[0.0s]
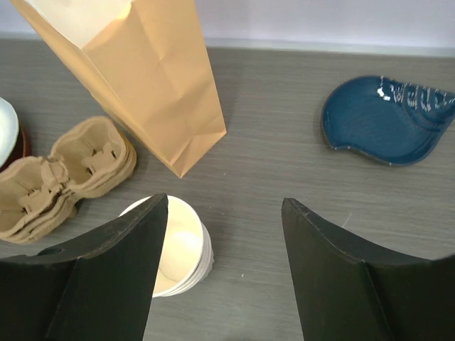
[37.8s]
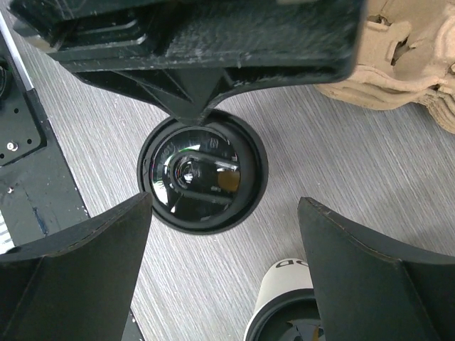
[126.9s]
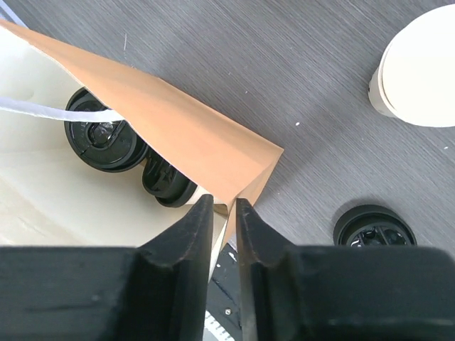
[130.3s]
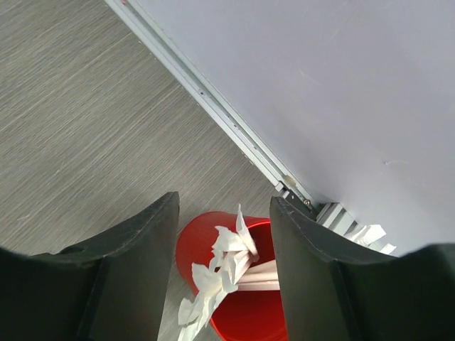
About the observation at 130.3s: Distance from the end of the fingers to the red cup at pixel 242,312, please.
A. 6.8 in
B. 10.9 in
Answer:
A
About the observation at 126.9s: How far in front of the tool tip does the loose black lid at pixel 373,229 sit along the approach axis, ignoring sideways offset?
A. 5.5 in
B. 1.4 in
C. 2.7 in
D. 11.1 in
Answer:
C
